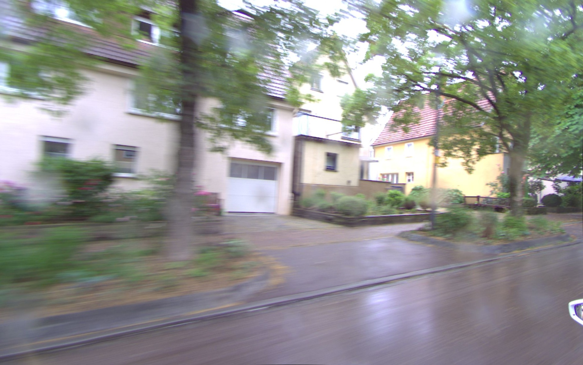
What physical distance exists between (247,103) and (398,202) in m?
12.0

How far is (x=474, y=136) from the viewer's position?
11.7 metres

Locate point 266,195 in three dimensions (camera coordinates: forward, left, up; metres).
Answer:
(13.67, 1.23, -0.47)

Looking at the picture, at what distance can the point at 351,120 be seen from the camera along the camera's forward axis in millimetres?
12220

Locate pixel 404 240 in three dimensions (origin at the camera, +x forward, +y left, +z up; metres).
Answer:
(7.88, -2.92, -1.40)

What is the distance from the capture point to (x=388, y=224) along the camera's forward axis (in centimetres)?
1090

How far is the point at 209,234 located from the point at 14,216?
4.05 meters

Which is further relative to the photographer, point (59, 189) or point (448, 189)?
point (448, 189)

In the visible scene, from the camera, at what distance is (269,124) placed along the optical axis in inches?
232

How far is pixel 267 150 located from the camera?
244 inches

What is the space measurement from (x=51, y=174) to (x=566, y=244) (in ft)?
44.9

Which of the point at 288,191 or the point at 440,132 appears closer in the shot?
the point at 440,132

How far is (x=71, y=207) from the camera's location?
748cm

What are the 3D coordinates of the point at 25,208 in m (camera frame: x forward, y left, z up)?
(6.50, 5.82, -0.49)

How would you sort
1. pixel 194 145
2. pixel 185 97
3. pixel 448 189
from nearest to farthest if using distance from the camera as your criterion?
pixel 185 97
pixel 194 145
pixel 448 189

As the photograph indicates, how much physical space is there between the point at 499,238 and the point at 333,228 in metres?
4.47

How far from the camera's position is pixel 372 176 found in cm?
2028

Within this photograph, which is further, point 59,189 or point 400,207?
point 400,207

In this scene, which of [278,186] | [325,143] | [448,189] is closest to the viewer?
[278,186]

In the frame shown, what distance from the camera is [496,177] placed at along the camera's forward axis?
20006mm

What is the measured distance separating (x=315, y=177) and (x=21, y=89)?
35.4ft

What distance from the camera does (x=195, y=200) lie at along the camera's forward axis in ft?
16.5

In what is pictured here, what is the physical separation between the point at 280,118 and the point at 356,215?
18.7ft
